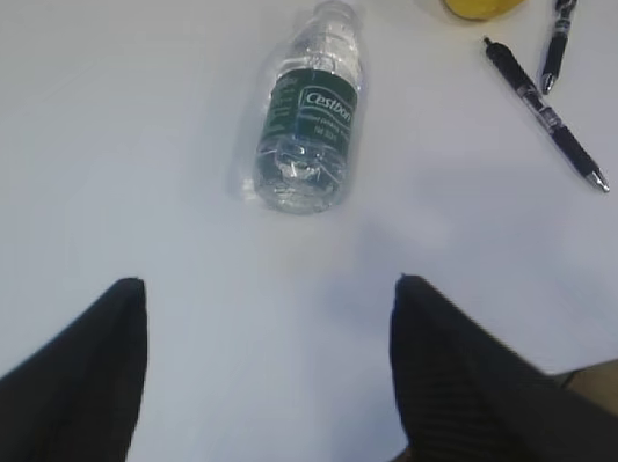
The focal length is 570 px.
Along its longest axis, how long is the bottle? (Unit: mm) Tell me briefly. 166 millimeters, roughly.
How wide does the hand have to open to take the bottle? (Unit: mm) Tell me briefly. Looks like 62 millimeters.
